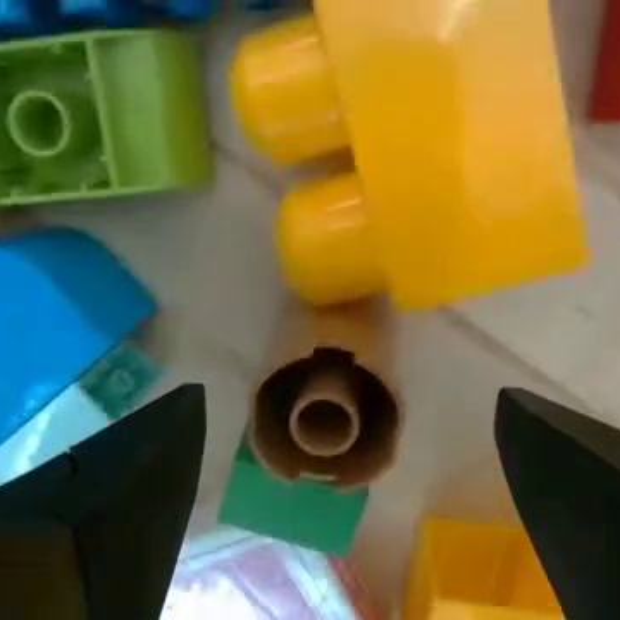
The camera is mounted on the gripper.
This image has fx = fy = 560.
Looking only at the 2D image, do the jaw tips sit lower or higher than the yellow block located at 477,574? The jaw tips are higher in the 2D image.
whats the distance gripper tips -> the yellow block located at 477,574 That's about 0.069 m.
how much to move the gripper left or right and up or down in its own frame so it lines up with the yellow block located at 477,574 It's 0.035 m right and 0.058 m down in the gripper's frame.
